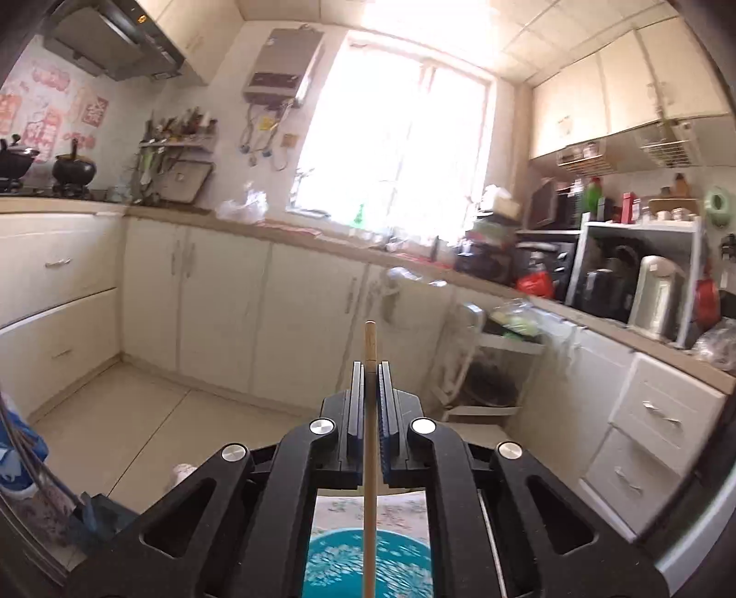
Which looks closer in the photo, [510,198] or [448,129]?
[510,198]

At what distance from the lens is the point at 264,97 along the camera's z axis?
1236mm

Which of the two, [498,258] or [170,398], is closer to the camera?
[170,398]

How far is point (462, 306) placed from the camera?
3.379ft

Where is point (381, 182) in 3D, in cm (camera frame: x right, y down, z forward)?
(8.8, -68.1, 155.9)

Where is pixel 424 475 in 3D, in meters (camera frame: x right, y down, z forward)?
(0.016, 0.047, 0.063)

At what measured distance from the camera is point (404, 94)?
4.866 ft

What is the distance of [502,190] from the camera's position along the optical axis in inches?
54.37

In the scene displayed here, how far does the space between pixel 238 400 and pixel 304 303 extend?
22.24 inches

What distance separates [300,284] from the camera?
41.45 inches

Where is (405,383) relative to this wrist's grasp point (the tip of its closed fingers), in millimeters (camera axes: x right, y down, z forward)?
(170, 330, 1045)

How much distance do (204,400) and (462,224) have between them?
1.706 m

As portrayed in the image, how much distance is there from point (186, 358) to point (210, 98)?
1.563m

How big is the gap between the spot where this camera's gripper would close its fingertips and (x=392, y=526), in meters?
0.361

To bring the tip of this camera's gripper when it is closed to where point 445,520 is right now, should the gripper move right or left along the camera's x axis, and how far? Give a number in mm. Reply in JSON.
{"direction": "right", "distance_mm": 16}

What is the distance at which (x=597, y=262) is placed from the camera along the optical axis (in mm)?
1050

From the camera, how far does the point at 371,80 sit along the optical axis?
1.441 meters

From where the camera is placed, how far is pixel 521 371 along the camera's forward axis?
3.501 feet

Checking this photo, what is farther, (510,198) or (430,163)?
(430,163)

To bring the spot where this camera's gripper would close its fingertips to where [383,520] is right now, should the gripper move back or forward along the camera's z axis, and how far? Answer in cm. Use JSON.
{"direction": "forward", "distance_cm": 20.1}

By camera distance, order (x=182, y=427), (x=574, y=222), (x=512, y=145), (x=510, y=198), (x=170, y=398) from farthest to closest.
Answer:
(x=512, y=145) → (x=510, y=198) → (x=574, y=222) → (x=170, y=398) → (x=182, y=427)

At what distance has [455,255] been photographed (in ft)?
5.333

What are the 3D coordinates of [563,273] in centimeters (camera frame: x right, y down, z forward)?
(94.0, -12.3, 110.9)

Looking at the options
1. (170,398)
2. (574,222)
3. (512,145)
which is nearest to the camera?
(170,398)

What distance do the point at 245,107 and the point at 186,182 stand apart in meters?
0.581

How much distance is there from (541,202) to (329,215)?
48.57 inches

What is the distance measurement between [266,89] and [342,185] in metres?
0.752
